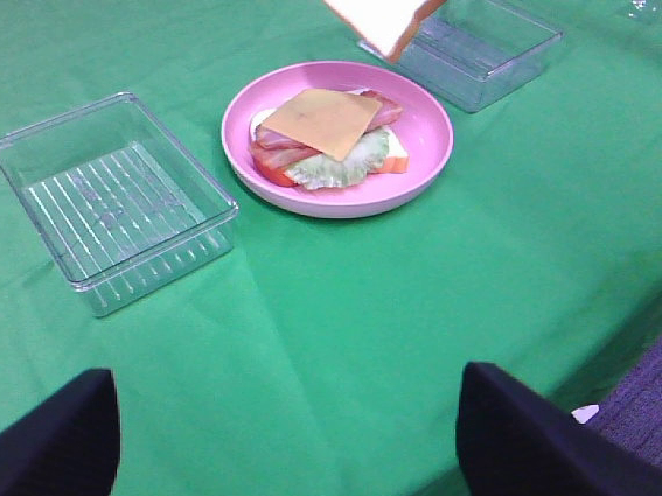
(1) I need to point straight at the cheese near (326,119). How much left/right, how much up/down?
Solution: Jog 43 millimetres to the right and 1 millimetre up.
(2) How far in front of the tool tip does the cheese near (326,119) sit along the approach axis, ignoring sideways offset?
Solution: 434 millimetres from the fingertips.
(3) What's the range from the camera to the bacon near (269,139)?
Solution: Around 509 millimetres.
